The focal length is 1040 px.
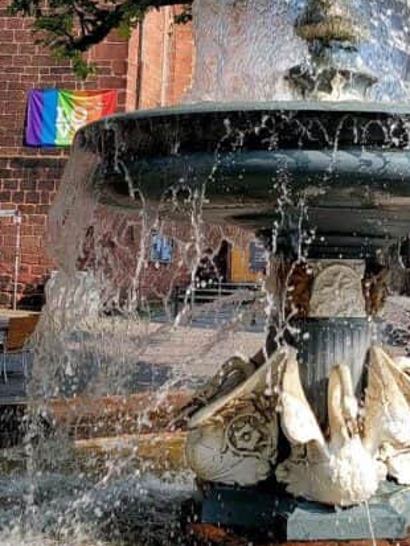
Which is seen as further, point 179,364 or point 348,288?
point 179,364

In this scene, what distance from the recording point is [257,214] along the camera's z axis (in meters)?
4.80

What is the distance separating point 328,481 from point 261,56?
2.70 meters

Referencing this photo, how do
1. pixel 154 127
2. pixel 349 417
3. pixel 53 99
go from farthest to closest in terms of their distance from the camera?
pixel 53 99
pixel 349 417
pixel 154 127

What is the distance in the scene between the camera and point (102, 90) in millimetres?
25737

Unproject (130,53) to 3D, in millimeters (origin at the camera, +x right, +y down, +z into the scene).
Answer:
(-1856, -5446, 25627)

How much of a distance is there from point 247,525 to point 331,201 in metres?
1.50

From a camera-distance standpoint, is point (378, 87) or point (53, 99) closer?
point (378, 87)

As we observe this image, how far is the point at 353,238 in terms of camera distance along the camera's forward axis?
4982 mm

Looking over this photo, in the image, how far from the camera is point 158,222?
5361 mm

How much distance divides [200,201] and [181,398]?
12.4 feet

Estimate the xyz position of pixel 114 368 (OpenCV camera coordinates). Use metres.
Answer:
(-0.84, 0.89, 10.12)

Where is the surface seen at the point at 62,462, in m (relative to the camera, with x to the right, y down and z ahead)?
(-0.89, 1.20, 6.95)

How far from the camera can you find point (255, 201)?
4.32 meters

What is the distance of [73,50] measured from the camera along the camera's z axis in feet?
47.0

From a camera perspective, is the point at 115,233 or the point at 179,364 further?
the point at 179,364

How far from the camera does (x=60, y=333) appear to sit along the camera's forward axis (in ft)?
20.0

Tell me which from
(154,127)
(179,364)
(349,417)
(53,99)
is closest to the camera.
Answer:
(154,127)

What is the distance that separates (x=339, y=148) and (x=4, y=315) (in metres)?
21.0

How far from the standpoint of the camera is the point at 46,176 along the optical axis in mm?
26002

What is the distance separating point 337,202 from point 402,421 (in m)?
1.12

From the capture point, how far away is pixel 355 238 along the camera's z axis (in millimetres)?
4981

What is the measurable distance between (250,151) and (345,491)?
1.61 m
